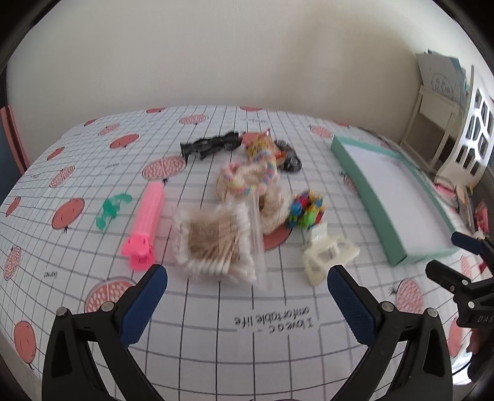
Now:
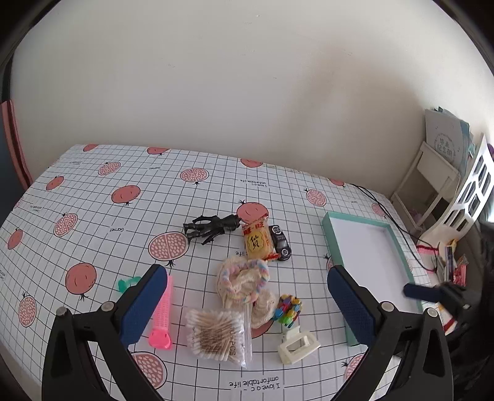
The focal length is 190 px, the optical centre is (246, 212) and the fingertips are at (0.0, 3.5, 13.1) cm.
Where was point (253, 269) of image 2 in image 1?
[257, 161]
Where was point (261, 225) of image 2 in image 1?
[263, 135]
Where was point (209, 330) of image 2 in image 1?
[200, 224]
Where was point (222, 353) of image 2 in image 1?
[221, 260]
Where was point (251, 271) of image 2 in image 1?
[255, 163]
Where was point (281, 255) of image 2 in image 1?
[290, 165]
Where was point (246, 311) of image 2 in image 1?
[252, 206]
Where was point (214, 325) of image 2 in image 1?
[209, 219]
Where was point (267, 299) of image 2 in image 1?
[279, 192]
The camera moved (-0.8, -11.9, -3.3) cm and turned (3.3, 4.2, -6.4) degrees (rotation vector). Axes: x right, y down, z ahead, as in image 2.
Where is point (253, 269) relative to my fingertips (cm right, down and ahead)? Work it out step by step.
Match in image 1: (257, 161)
Lens distortion: small
With the camera's turn undone = (257, 161) rotated by (-3.3, -4.2, 6.4) degrees = (248, 173)
Disparity in y = 173 - 269 = -96 px
Pixels from centre = 173 - 212 = -39 px
Depth = (focal length · move down - pixels from centre · move ahead) / disparity = (190 · (-11.9) - (-39) · (-3.3)) / (-96) = (-2261 - 128.7) / (-96) = -2389.7 / (-96) = 24.9 cm
Right of the camera ≈ 1.0 cm
Down from the camera ≈ 7.7 cm
From the fingertips = (right, down, depth) - fingertips = (1.0, 7.7, 24.9) - (0.0, 3.5, 13.1) = (1.0, 4.2, 11.8) cm
Between the fingers? no
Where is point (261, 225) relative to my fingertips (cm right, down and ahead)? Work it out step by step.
Match in image 1: (263, 135)
Lens distortion: small
With the camera's turn undone = (263, 135) rotated by (-3.3, -4.2, 6.4) degrees = (256, 149)
Disparity in y = 149 - 225 = -76 px
Pixels from centre = 149 - 212 = -63 px
Depth = (focal length · move down - pixels from centre · move ahead) / disparity = (190 · (-11.9) - (-63) · (-3.3)) / (-76) = (-2261 - 207.9) / (-76) = -2468.9 / (-76) = 32.5 cm
Right of the camera ≈ 2.6 cm
Down from the camera ≈ 2.4 cm
From the fingertips = (right, down, depth) - fingertips = (2.6, 2.4, 32.5) - (0.0, 3.5, 13.1) = (2.6, -1.1, 19.4) cm
Between the fingers? no
